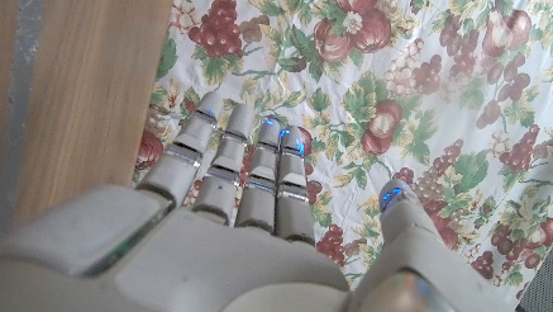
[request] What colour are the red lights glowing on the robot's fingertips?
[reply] They're blue, not red.
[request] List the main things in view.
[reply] Robot hand, patterned tablecloth, brown wood-like surface
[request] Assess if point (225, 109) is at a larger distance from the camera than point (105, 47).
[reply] Yes
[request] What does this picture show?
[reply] A pale grey robotic hand is held over a white covering printed with fruit and leaves, with a brown wood-like surface on the left.
